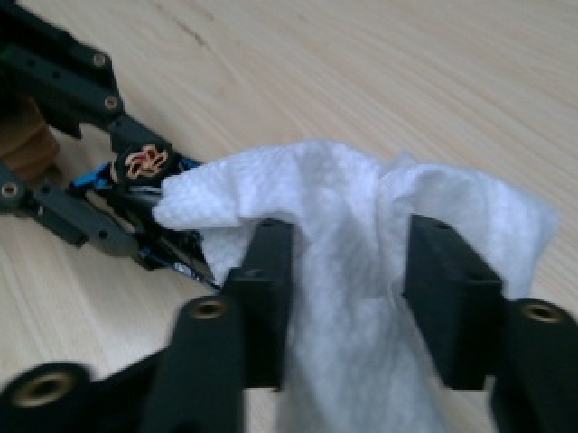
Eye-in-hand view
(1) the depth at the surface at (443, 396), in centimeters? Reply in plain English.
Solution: The depth of the surface at (443, 396) is 15.3 cm.
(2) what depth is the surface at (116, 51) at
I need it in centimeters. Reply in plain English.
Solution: In this image, the depth of the surface at (116, 51) is roughly 32.4 cm.
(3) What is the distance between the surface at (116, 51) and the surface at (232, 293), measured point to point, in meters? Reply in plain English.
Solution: The direct distance between the surface at (116, 51) and the surface at (232, 293) works out to 0.317 m.
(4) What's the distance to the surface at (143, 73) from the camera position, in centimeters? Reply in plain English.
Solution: The range from the camera to the surface at (143, 73) is 30.3 cm.
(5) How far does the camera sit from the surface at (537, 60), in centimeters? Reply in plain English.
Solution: The depth of the surface at (537, 60) is 26.6 cm.
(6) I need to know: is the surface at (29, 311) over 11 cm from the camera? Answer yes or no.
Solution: Yes
